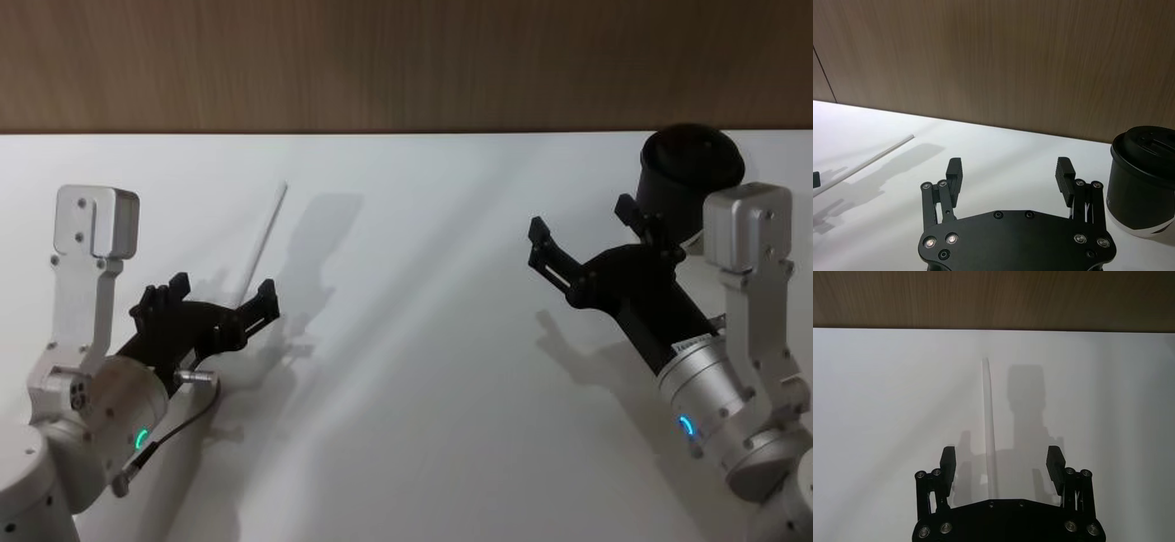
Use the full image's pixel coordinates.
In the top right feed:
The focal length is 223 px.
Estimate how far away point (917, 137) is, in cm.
44.0
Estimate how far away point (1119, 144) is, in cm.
23.6
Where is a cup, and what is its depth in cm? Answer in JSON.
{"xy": [1144, 175], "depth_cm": 19.9}
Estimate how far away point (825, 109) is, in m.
0.556
